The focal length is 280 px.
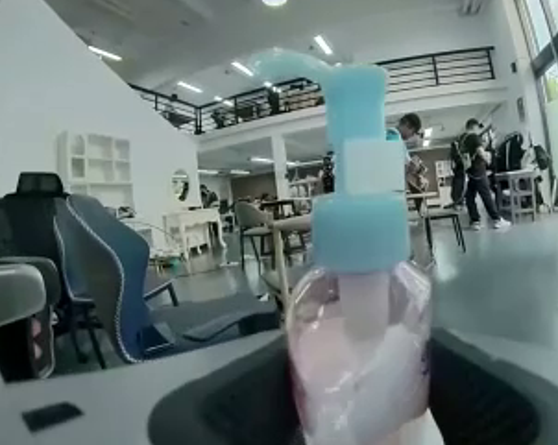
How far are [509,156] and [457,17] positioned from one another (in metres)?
3.499

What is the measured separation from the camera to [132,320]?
74.7 centimetres

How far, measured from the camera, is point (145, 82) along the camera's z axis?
798.8 centimetres

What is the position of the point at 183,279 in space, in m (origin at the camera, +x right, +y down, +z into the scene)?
(-1.130, 0.668, 3.388)

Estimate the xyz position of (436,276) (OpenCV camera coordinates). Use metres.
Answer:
(1.200, 0.446, 1.923)

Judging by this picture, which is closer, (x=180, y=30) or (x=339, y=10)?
(x=339, y=10)

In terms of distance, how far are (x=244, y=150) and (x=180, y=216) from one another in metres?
2.892

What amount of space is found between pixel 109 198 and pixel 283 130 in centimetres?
378.9

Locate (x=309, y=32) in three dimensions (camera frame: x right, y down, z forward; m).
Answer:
(0.476, -4.401, 5.701)

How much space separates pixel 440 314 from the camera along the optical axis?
135.7cm

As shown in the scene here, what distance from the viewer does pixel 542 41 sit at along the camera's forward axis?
252.0cm

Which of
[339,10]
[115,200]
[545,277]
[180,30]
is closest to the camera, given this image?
[545,277]

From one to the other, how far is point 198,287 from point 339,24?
6012 mm

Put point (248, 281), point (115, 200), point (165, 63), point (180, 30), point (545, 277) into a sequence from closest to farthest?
1. point (545, 277)
2. point (248, 281)
3. point (115, 200)
4. point (180, 30)
5. point (165, 63)

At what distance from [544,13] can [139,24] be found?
844.6cm

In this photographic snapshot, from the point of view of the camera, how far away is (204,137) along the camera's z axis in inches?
277.51

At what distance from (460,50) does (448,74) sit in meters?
0.605

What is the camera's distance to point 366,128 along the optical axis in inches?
2.51

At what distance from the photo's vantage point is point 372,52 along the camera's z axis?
526.6cm

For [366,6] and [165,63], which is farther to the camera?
[165,63]

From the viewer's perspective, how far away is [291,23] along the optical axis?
576.2 centimetres

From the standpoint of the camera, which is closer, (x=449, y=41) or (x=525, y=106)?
(x=525, y=106)

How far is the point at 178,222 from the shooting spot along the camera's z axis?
183.09 inches
